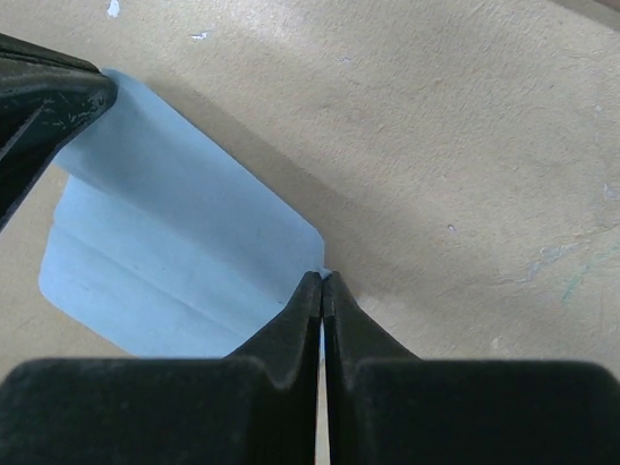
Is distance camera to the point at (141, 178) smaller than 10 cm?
No.
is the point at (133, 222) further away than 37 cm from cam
No.
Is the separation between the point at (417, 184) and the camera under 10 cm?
No.
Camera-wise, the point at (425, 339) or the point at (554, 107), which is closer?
The point at (554, 107).
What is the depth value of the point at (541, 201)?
Around 15.2 cm.
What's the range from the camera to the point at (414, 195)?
Around 16.3 cm.
